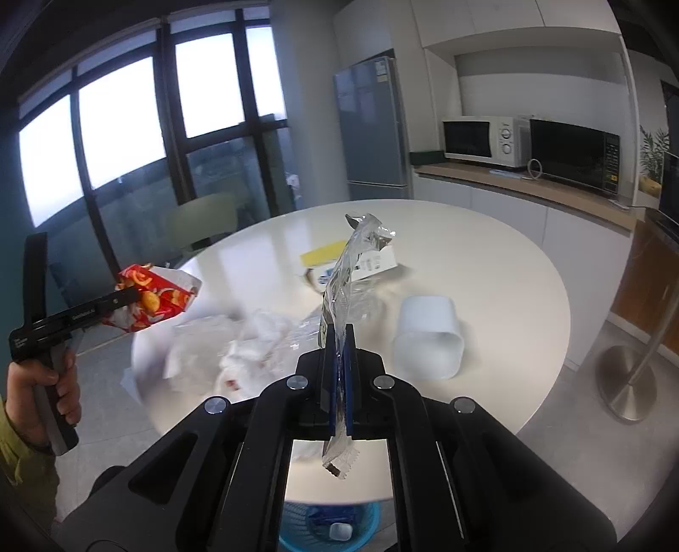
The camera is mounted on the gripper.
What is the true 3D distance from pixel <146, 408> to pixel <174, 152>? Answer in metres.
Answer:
2.14
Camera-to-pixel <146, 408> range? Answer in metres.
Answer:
0.22
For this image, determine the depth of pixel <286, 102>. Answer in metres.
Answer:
1.69
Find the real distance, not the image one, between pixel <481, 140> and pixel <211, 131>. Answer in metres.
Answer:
1.98
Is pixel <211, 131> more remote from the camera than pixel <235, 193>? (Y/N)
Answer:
N
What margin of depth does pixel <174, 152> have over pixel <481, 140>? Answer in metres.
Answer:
0.62
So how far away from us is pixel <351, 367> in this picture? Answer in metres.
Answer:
0.09
